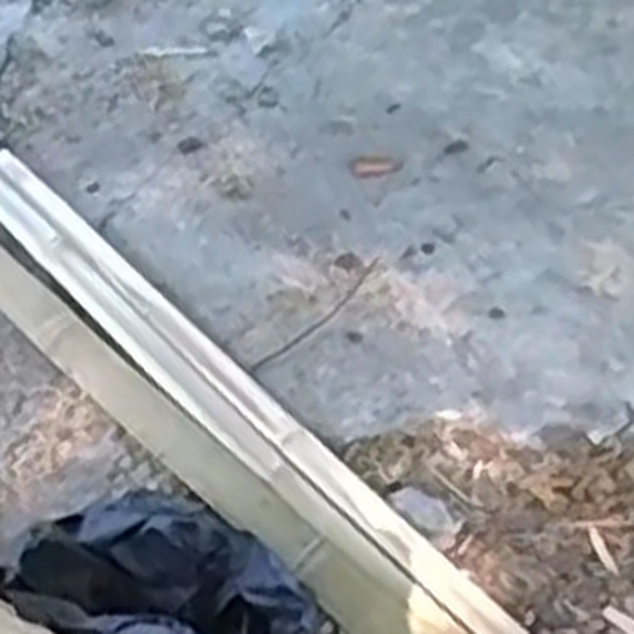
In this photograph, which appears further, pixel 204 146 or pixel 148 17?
pixel 148 17

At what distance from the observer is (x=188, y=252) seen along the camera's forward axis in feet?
3.565

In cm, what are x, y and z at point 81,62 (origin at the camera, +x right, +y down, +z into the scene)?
(-23.1, -24.8, 131.1)

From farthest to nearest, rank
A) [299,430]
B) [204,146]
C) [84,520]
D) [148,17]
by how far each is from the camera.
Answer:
1. [148,17]
2. [204,146]
3. [299,430]
4. [84,520]

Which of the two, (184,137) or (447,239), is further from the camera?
(184,137)

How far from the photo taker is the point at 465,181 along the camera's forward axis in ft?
3.772

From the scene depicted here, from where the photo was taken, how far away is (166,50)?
132.7 cm

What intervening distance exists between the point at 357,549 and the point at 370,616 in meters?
0.052

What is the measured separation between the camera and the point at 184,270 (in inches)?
42.48

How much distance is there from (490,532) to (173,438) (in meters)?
0.232

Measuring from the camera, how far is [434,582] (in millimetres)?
856

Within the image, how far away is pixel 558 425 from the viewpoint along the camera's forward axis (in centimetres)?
95.7

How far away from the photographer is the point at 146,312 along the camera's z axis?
1.023 meters

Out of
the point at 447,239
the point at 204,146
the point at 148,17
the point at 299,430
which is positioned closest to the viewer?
the point at 299,430

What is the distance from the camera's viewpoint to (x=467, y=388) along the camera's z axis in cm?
98.4

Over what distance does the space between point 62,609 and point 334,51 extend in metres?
0.696

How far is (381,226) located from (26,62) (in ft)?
1.392

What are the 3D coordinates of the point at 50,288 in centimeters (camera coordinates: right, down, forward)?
(-21.0, -2.2, 104.9)

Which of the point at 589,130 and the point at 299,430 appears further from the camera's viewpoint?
the point at 589,130

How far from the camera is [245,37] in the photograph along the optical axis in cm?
134.1

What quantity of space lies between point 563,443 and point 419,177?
306 millimetres

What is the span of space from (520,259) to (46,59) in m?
0.533

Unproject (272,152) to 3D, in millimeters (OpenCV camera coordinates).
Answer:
(-40, -147, 1200)
